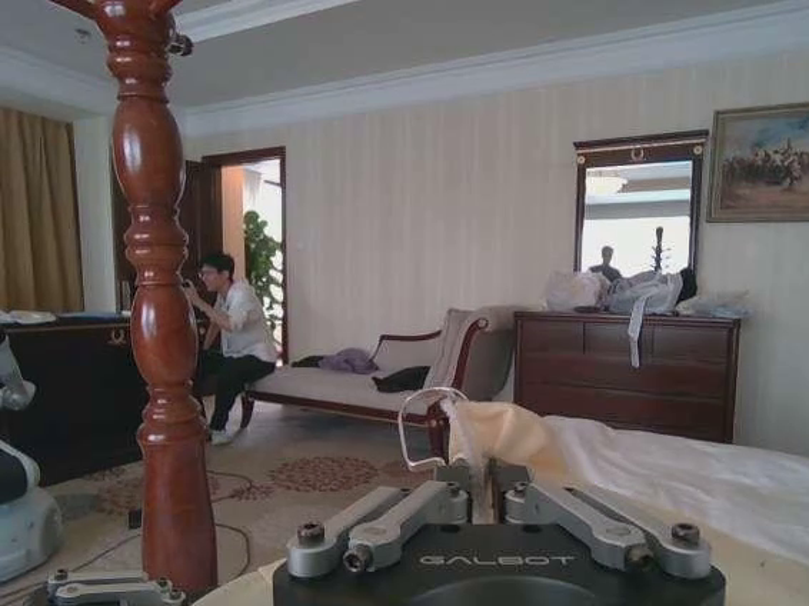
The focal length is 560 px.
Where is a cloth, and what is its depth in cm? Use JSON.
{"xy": [249, 336], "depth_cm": 378.1}
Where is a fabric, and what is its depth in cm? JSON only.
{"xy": [39, 235], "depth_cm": 402.2}
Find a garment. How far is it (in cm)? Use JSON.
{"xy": [233, 372], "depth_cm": 364.5}
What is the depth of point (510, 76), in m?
3.600
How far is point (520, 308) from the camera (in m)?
3.408
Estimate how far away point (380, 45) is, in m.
3.468
